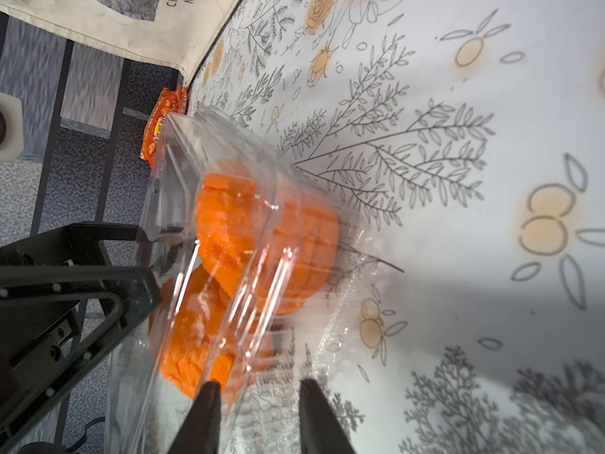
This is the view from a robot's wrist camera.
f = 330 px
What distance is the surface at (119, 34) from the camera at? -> approx. 38.5 centimeters
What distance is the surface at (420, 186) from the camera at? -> approx. 11.8 centimeters
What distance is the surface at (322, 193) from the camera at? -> approx. 15.3 centimeters
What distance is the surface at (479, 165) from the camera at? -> approx. 10.3 centimeters
